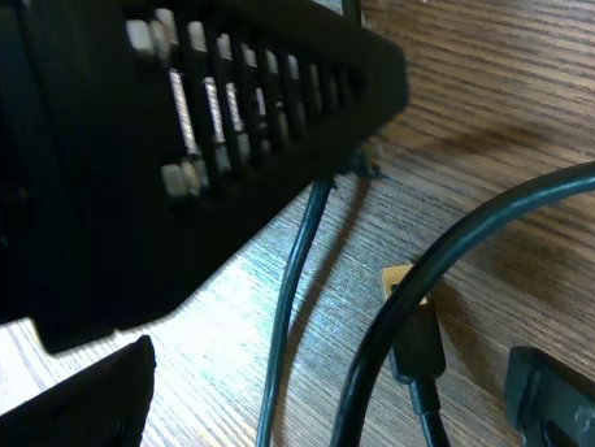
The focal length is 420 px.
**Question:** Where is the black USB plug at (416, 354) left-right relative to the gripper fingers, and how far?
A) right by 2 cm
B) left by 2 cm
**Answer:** A)

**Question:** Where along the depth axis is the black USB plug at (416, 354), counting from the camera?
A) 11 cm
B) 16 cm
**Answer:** A)

